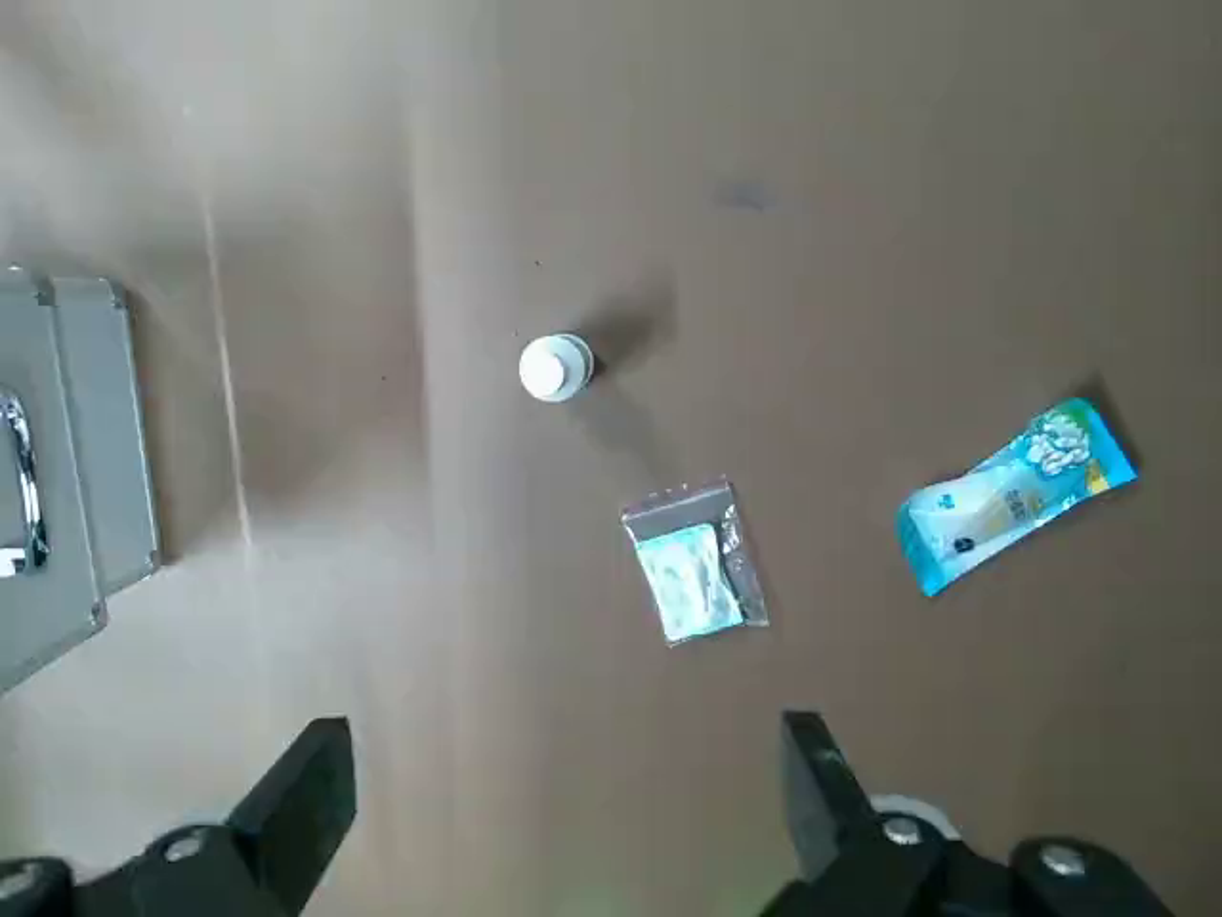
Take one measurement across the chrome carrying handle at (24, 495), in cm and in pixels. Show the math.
True size ≈ 10.9 cm
Edge pixels: (24, 411), (24, 572)
Size in the image = 572 − 411 = 161 px
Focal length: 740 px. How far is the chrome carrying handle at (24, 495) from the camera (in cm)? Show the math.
Depth = focal length × true size ÷ size in the image = 740 × 10.9 ÷ 161 = 50.1 cm
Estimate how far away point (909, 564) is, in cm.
58.2
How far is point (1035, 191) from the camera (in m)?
0.519
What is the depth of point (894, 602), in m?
0.590
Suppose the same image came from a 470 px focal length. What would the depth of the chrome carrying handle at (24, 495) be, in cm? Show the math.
Depth = focal length × true size ÷ size in the image = 470 × 10.9 ÷ 161 = 31.8 cm
